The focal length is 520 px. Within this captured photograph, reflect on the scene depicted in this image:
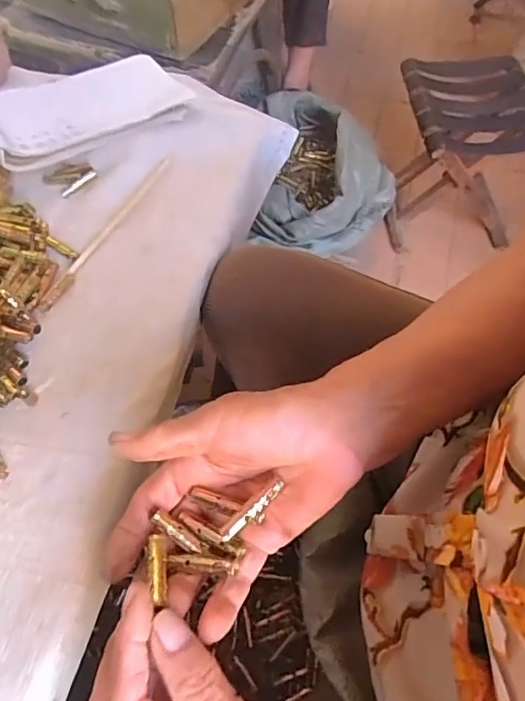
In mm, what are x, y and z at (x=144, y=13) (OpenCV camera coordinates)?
(-187, -533, 801)

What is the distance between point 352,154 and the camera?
1100 millimetres

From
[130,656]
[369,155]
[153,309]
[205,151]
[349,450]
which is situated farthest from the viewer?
[369,155]

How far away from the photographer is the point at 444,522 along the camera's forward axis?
0.296 m

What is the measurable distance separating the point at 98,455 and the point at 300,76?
1300 mm

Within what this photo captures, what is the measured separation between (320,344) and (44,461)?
227 mm

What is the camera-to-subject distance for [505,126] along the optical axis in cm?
99.1

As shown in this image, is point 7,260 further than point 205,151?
No

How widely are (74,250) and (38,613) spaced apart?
28.8 centimetres

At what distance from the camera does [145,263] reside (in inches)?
17.67

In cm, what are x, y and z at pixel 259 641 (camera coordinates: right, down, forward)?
(-0.3, 31.7, 58.5)

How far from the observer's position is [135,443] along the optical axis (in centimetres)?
28.1

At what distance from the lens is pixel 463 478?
0.991 ft

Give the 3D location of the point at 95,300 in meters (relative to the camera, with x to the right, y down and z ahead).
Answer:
(-0.139, -0.042, 0.431)

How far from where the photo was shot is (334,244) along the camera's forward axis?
114.6 centimetres

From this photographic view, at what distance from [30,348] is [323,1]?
124.1 cm

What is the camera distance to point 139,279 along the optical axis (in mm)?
438

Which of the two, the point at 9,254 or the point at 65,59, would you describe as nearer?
the point at 9,254

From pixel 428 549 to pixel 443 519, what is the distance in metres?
0.022

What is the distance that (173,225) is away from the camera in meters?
0.470

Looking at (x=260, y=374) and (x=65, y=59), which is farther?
(x=65, y=59)

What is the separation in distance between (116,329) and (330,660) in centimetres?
30.3

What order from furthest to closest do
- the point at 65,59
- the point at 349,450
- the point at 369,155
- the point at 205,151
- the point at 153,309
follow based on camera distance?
the point at 369,155 > the point at 65,59 > the point at 205,151 > the point at 153,309 > the point at 349,450
